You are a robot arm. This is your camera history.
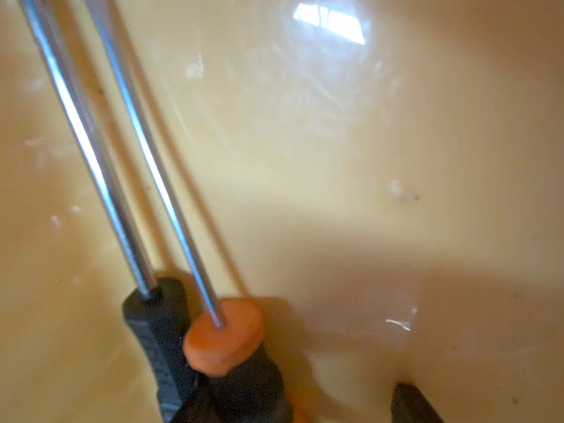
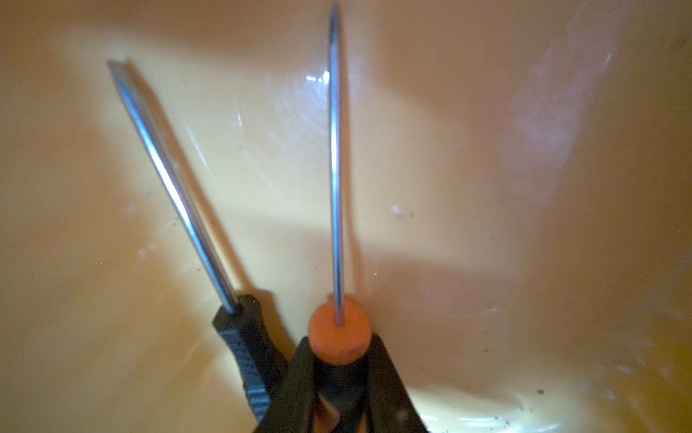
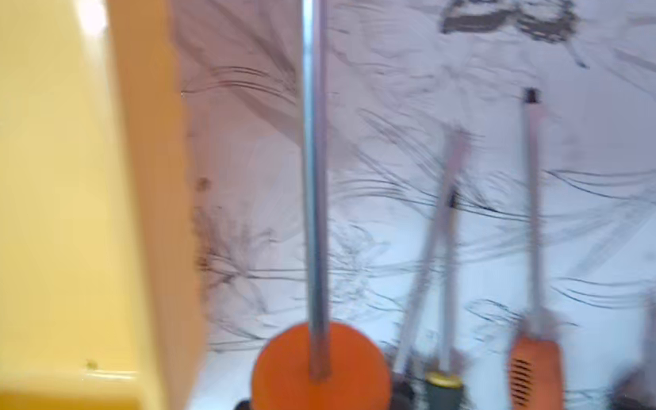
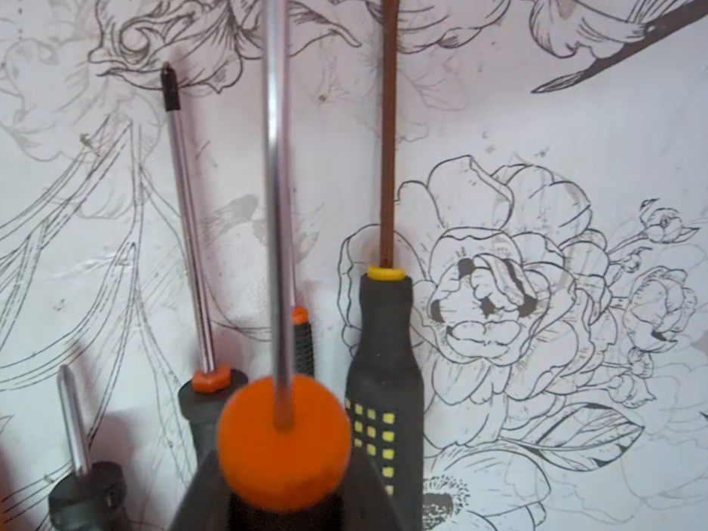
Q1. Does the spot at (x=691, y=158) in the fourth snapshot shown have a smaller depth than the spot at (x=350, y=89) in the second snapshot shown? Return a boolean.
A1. false

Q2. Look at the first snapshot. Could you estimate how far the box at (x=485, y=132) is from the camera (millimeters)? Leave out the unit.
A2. 61

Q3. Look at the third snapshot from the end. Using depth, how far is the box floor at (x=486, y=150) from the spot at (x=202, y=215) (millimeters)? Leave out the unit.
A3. 80

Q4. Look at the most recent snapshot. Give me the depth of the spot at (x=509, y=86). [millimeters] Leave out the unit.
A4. 190

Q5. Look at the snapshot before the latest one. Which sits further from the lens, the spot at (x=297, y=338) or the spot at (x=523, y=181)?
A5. spot at (x=523, y=181)

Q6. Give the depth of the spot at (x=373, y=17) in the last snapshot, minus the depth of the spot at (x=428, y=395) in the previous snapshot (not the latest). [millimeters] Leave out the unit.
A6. -57

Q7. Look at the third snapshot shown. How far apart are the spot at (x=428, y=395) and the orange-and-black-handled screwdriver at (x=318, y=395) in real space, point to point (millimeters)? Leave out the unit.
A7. 159

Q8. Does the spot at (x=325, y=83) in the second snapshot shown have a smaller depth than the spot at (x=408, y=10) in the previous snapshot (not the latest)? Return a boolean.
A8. true

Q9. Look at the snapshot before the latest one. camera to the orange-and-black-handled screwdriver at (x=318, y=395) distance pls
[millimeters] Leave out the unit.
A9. 85

